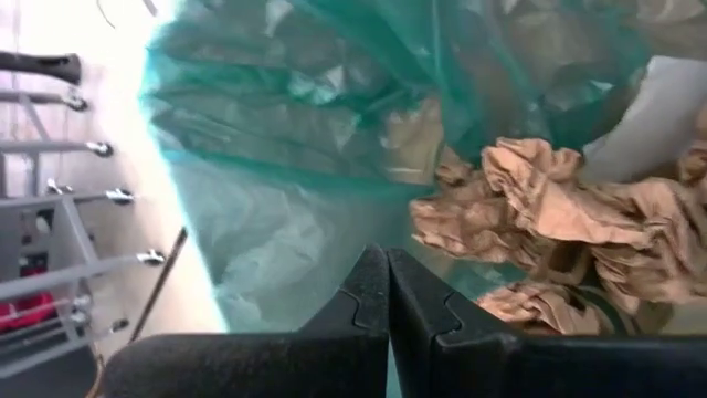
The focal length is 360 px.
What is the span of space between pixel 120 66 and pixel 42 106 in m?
1.122

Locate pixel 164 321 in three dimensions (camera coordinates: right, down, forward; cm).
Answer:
(-136.9, 84.3, 252.1)

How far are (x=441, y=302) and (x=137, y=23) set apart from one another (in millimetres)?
2734

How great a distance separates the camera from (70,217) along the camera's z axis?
7.405 ft

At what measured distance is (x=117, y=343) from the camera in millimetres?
3114

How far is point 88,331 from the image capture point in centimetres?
324.5

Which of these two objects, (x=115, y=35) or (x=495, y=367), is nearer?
(x=495, y=367)

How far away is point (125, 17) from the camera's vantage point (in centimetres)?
225.1

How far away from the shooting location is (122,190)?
8.464 ft

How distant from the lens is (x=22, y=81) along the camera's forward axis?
2.996 meters

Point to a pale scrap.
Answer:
(663, 111)

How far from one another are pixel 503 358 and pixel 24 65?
12.352ft

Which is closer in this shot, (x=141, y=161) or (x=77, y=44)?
(x=141, y=161)

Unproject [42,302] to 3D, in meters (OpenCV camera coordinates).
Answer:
(-2.739, 0.871, 3.082)

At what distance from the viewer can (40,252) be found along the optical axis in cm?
289.3

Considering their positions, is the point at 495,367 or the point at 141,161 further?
the point at 141,161

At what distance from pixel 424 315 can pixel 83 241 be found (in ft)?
9.053

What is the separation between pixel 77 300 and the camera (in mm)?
3150
